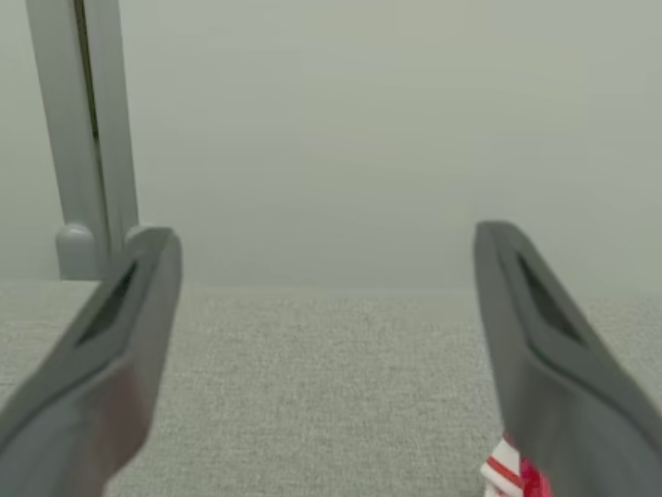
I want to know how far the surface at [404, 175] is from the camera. About 0.689 metres.
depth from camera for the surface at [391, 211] About 0.709 metres.
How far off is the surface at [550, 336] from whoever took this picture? About 0.086 metres.
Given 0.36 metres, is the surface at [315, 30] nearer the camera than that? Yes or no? No.
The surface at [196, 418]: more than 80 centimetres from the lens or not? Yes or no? No.
